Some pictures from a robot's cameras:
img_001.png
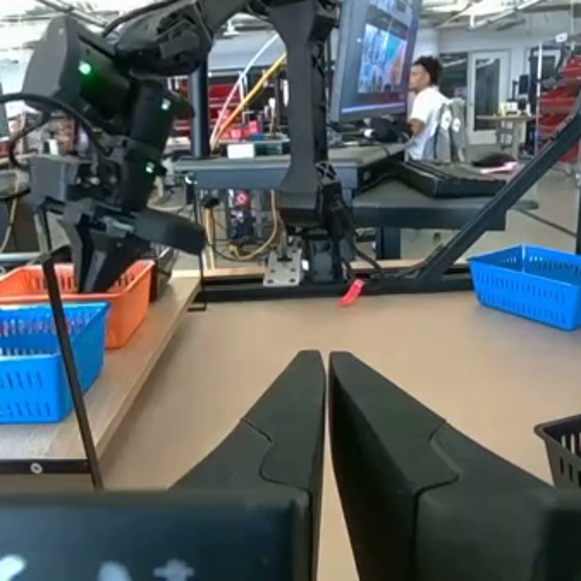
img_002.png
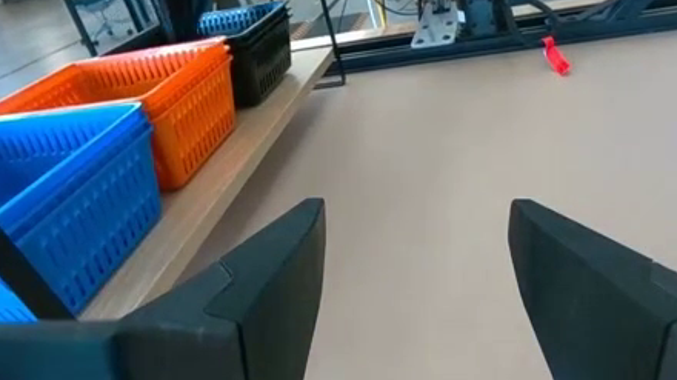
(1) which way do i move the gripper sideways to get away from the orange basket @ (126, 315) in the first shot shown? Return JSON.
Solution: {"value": "right"}
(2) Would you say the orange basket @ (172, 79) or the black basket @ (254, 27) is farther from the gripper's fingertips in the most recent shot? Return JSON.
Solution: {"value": "black basket"}
